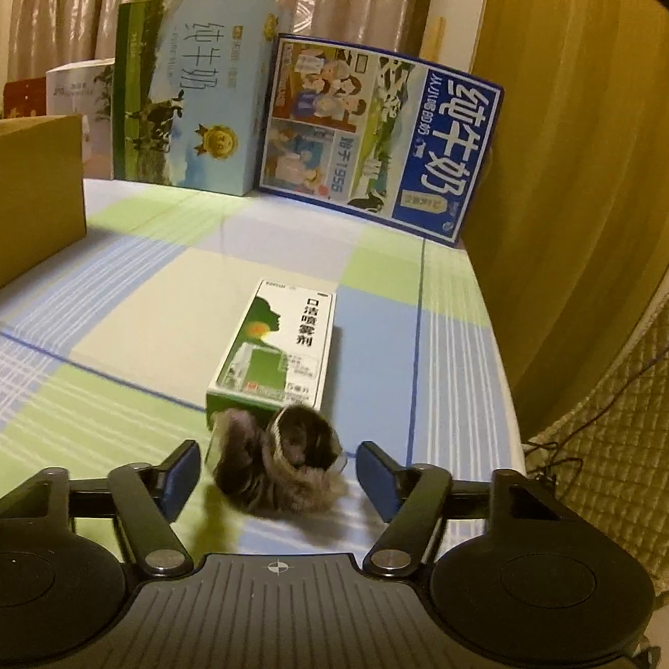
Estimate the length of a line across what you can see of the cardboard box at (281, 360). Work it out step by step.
Actual span ≈ 5.4 cm
Endpoints: (226, 352), (326, 367)
Apparent span = √((326 - 226)² + (367 - 352)²) = 101 px
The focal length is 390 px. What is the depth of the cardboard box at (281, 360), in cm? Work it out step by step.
Depth = focal length · actual span / apparent span = 390 · 5.4 / 101 = 20.9 cm
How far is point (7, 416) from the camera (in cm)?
18.4
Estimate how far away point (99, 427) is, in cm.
19.3
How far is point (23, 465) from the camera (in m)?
0.165
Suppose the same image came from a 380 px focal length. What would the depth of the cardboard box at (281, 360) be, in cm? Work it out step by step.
Depth = focal length · actual span / apparent span = 380 · 5.4 / 101 = 20.3 cm
